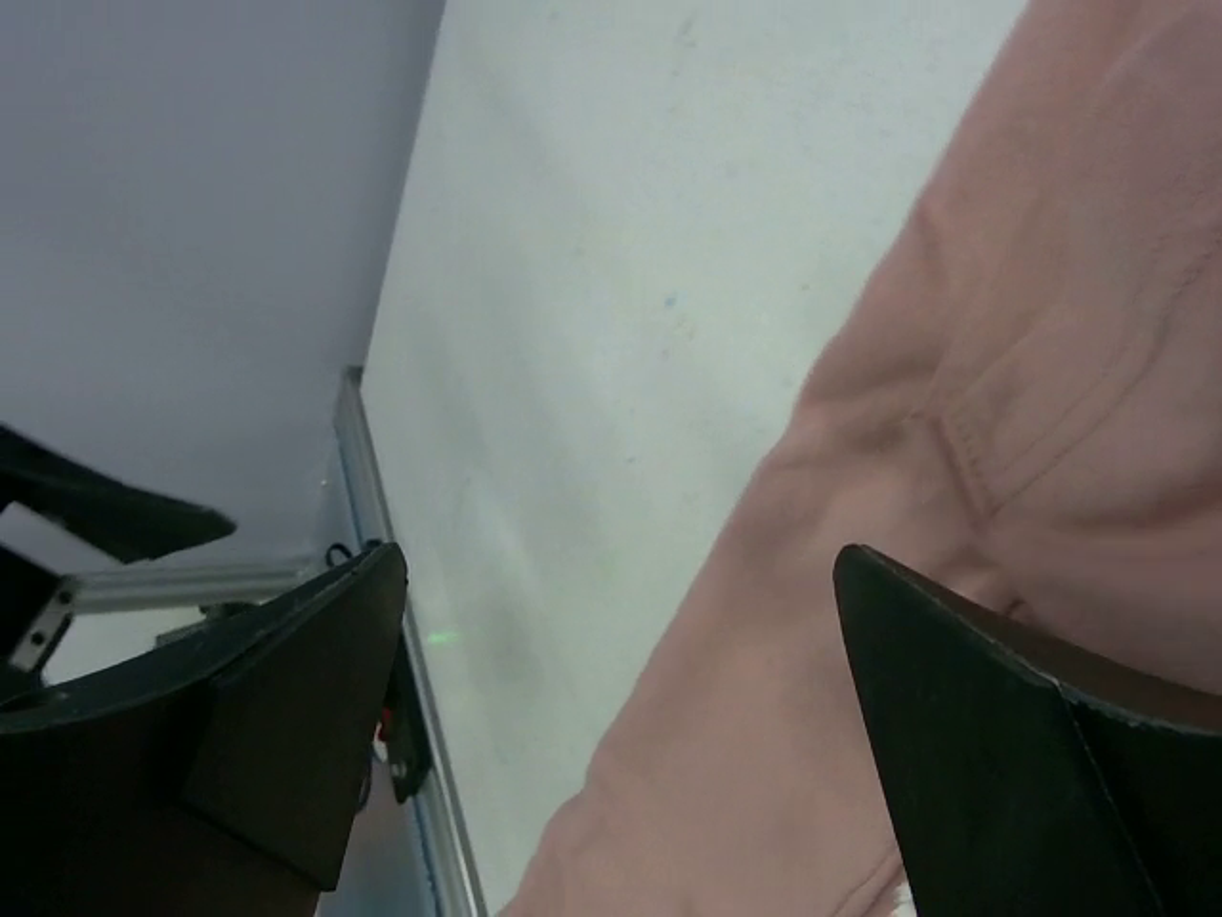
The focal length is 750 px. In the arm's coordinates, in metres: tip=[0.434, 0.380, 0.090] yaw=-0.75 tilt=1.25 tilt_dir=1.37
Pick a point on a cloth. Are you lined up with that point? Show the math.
Cloth: pixel (1007, 421)
Going straight down, the gripper lands at: (873, 551)
Error right in the picture ≈ 0.039 m
Error up in the picture ≈ 0.028 m
Picture right, in the arm's axes = (cos(yaw), sin(yaw)) = (cos(-0.75), sin(-0.75)) = (0.732, -0.682)
Picture up, in the arm's axes = (-sin(yaw), cos(yaw)) = (0.682, 0.732)
Move = error right · picture right + error up · picture up = 0.039 · (0.732, -0.682) + 0.028 · (0.682, 0.732) = (0.048, -0.006) m
New position = tip + move = (0.434, 0.380) + (0.048, -0.006) = (0.482, 0.374) m
Length of the move = √(0.048² + (-0.006)²) = 0.048 m
Lined up (within 0.02 m)? 0.048 ≥ 0.02, so no
